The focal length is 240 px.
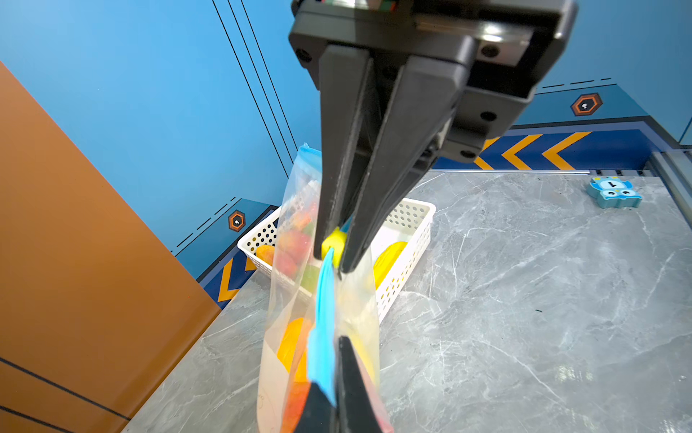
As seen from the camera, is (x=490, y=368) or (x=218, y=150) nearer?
(x=490, y=368)

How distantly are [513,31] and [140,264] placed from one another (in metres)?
0.524

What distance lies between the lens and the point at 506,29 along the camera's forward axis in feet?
0.263

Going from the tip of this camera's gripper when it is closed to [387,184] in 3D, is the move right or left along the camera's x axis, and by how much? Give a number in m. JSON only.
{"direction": "right", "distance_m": 0.019}

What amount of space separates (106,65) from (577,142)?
896 mm

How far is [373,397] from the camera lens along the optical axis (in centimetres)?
8.3

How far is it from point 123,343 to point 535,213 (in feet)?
2.485

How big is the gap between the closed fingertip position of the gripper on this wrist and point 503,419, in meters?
0.300

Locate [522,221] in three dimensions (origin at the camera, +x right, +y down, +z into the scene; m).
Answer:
(0.347, 0.016, 0.458)

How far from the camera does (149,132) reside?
401 millimetres

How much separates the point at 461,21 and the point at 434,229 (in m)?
0.464

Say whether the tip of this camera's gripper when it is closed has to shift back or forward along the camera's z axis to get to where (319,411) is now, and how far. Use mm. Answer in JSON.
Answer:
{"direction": "back", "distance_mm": 35}

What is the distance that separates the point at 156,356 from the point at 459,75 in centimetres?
58.6

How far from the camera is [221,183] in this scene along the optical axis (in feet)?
1.690

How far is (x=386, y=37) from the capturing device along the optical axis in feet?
0.287

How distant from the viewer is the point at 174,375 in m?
0.426

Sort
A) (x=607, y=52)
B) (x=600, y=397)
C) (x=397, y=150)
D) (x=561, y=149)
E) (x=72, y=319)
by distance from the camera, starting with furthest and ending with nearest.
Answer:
(x=561, y=149), (x=607, y=52), (x=72, y=319), (x=600, y=397), (x=397, y=150)

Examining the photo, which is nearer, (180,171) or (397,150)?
(397,150)

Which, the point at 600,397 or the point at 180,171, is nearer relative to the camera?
the point at 600,397

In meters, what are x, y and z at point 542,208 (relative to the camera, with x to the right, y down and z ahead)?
(0.396, -0.008, 0.470)

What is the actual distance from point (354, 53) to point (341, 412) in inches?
4.22

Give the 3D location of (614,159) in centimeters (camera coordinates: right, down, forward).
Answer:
(60.1, -10.8, 52.8)

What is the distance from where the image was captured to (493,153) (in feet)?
2.110

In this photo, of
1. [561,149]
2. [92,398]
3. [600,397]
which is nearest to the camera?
[600,397]

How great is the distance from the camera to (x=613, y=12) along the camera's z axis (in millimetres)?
419

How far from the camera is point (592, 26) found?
43.8 cm

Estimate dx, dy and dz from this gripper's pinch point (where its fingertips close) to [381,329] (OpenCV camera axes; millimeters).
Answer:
(67, 122, 286)
